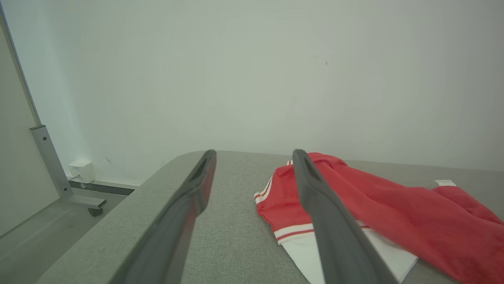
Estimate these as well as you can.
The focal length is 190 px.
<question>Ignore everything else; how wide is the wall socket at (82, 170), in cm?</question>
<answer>about 10.1 cm</answer>
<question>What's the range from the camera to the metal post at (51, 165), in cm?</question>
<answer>about 66.7 cm</answer>
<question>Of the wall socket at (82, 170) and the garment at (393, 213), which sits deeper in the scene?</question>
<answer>the wall socket</answer>
